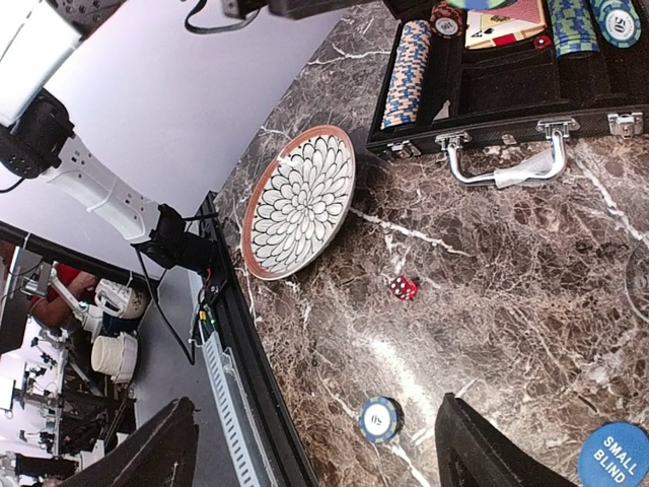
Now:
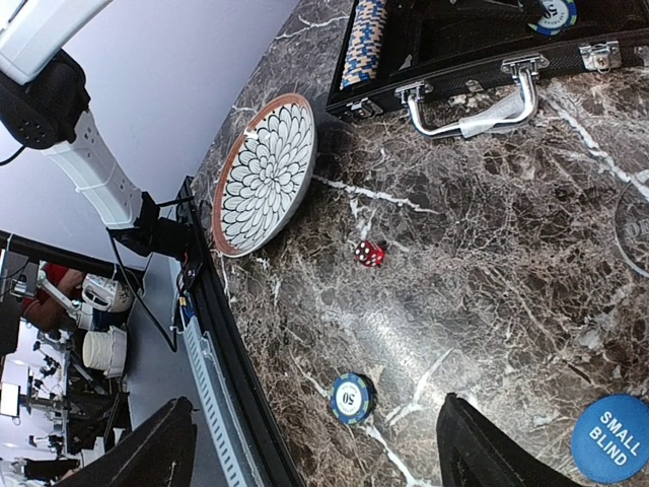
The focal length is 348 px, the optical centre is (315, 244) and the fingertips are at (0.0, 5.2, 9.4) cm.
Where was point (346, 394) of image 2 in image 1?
[374, 415]
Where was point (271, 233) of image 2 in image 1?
[307, 261]
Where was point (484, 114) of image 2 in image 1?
[517, 168]
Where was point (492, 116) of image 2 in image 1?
[524, 170]
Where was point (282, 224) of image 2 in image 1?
[318, 253]
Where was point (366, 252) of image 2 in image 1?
[402, 286]
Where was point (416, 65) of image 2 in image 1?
[457, 115]
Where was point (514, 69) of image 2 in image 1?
[548, 130]
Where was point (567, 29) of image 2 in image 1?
[598, 99]
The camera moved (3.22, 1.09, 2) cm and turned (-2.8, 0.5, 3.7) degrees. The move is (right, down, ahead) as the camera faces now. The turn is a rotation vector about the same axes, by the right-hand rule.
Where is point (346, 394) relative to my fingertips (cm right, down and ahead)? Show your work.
In image 1: (374, 415)
Lens distortion: too large to triangulate
Depth ≈ 25.0 cm
Right of the camera ≈ 2.4 cm
Down from the camera ≈ 11.5 cm
Offset = (right, down, depth) - fingertips = (2.4, 11.5, 25.0) - (0.0, 5.2, 9.4) = (2.4, 6.3, 15.6) cm
Would the fingertips close on that exact spot? no
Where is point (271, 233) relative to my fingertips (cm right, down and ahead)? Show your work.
In image 1: (307, 261)
Lens distortion: small
Corrected for the turn = (307, 261) rotated by (2.8, -0.5, -3.7) degrees = (305, 245)
Parallax in x = 305 - 271 = 34 px
Pixels from centre = 305 - 315 = -10 px
Depth = (focal length · move right - pixels from centre · move ahead) / parallax = (348 · 3.22 - (-10) · 2) / 34 = (1120.56 - (-20)) / 34 = 1140.56 / 34 = 33.5 cm
Right of the camera = (x - centre x) · depth / focal length = (271 - 315) · 33.5 / 348 = -4.2 cm
Down from the camera = (y - centre y) · depth / focal length = (233 - 244) · 33.5 / 348 = -1.1 cm
Offset = (right, down, depth) - fingertips = (-4.2, -1.1, 33.5) - (0.0, 5.2, 9.4) = (-4.2, -6.3, 24.1) cm
Would the fingertips close on that exact spot? no
